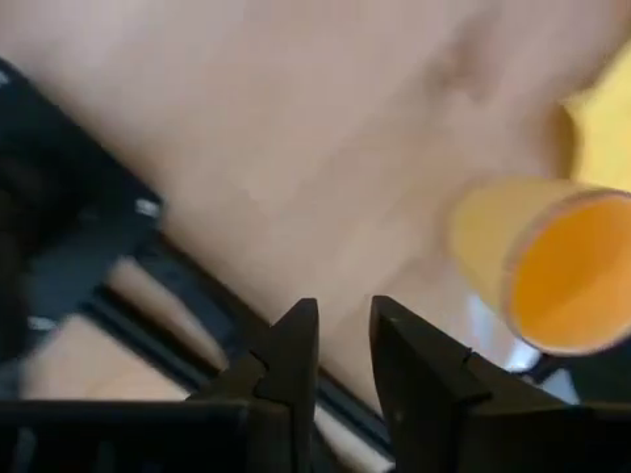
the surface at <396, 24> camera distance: 266mm
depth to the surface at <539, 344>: 226mm
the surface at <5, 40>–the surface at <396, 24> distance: 233mm
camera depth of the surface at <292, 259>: 305mm
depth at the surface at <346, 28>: 263mm
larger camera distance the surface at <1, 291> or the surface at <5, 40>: The surface at <5, 40>
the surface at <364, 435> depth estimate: 346mm
